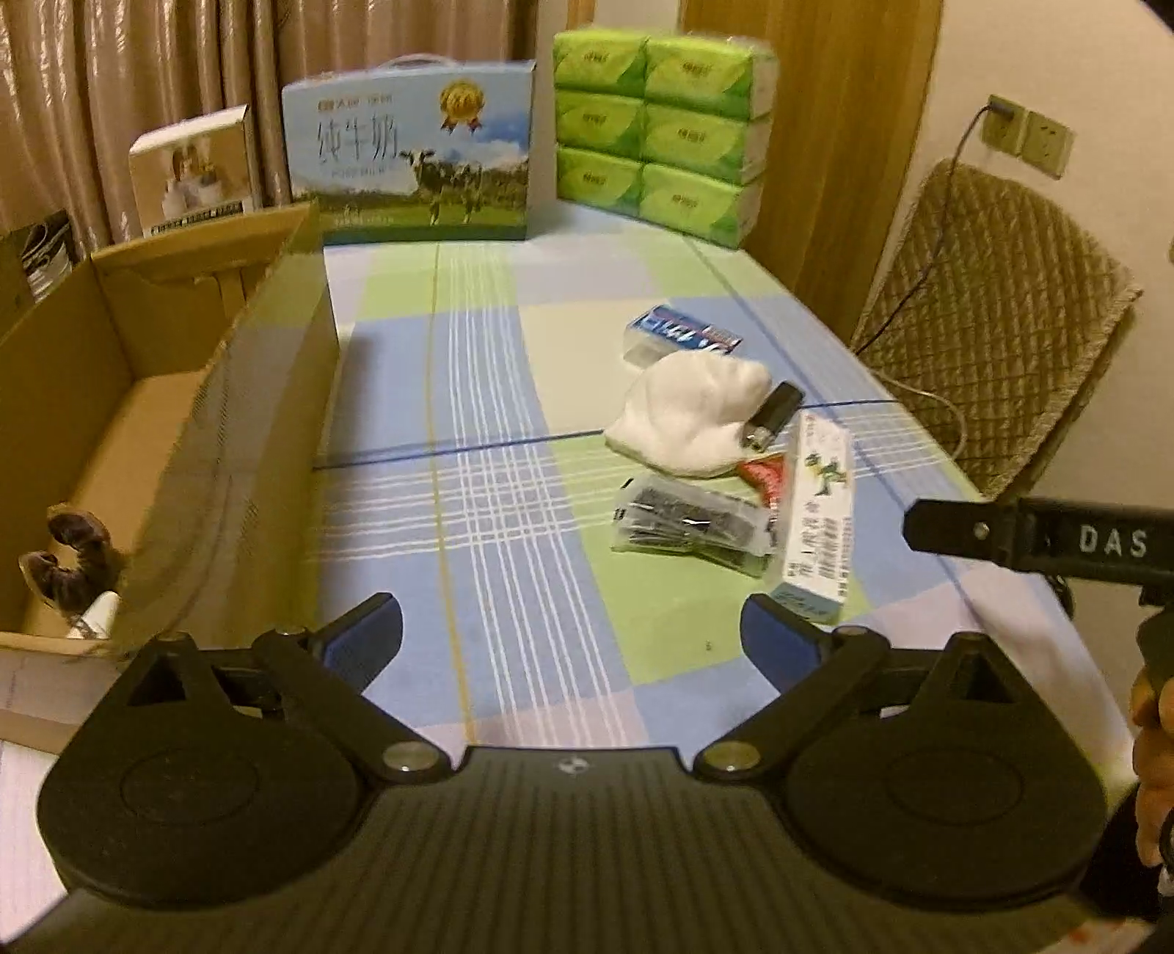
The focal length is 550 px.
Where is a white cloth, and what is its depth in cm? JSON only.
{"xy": [687, 412], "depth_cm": 33.5}
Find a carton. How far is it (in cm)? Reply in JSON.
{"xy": [193, 170], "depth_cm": 39.5}
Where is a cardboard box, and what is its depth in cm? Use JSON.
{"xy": [397, 150], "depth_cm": 49.0}
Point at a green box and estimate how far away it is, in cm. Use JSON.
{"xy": [588, 120], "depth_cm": 59.3}
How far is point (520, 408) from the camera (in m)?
0.375
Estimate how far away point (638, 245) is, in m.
0.597
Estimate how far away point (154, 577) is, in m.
0.123
